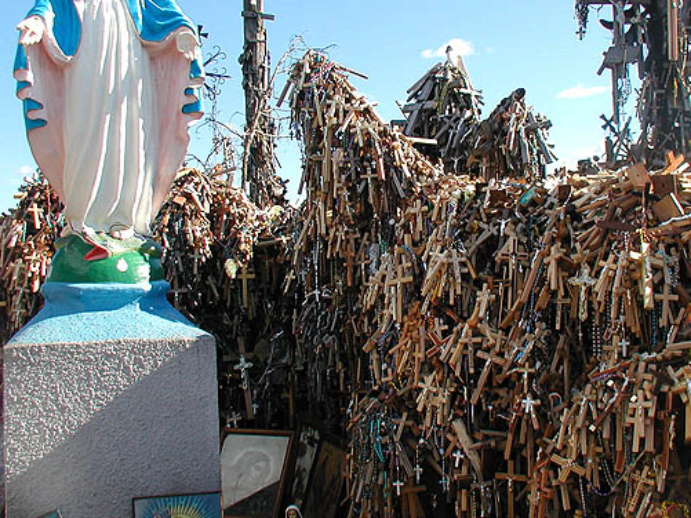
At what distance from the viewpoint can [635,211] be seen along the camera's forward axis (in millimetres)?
3966

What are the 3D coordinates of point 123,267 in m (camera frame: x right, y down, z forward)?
(-1.26, 0.05, 5.00)

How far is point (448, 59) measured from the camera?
7049mm

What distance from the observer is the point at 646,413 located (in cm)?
370

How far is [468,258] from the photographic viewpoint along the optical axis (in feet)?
15.1

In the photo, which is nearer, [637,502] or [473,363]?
[637,502]

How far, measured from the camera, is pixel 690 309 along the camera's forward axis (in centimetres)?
380

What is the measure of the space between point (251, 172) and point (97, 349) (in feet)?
12.6

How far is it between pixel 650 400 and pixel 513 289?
97 cm

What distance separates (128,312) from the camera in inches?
194

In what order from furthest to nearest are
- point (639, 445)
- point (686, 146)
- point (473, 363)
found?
point (686, 146)
point (473, 363)
point (639, 445)

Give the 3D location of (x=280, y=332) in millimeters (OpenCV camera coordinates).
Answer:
(-479, 548, 6497)

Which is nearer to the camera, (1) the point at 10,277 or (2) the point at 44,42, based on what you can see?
(2) the point at 44,42

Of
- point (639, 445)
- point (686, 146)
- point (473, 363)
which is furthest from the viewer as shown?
point (686, 146)

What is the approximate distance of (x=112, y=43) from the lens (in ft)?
16.6

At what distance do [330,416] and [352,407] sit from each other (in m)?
0.70

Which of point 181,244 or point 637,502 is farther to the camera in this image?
point 181,244

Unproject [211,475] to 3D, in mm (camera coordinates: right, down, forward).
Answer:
(-729, 1189, 4840)

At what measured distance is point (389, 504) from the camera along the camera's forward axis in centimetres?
484

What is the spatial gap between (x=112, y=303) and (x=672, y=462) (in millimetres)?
3054

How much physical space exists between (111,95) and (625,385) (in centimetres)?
324

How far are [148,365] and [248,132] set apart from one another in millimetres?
3866

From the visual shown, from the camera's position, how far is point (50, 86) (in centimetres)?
507
